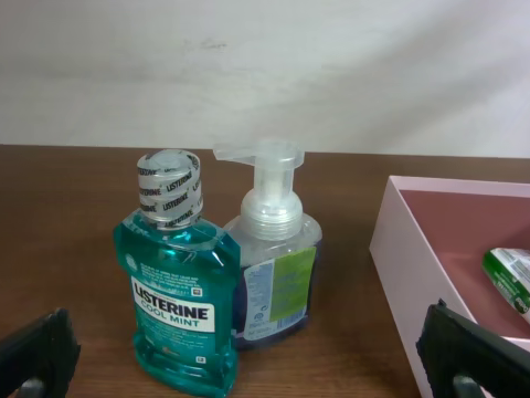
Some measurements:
The forward distance from the fingertips along the approach axis to the pump soap bottle located at (276, 232) is 127 mm.
The forward offset of the box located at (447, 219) from the gripper's fingertips along the tool axis is 251 mm.
The remaining forward travel before the fingers are even with the teal mouthwash bottle located at (178, 253) is 84 mm.
The off-center distance of the box from the gripper centerline is 202 mm to the right.
The left/right gap between the gripper fingers and the teal mouthwash bottle located at (178, 253) measures 37 mm to the left.
